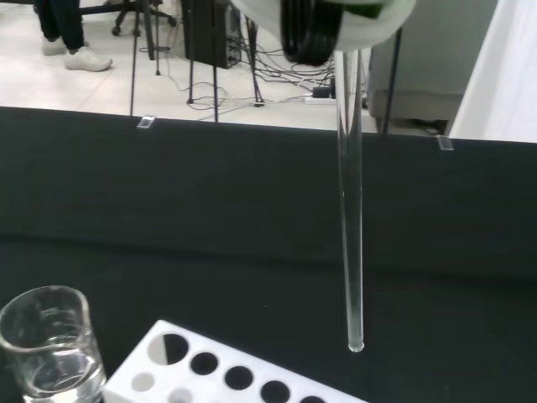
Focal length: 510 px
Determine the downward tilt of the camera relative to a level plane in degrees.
36
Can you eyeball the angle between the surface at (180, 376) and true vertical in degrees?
89
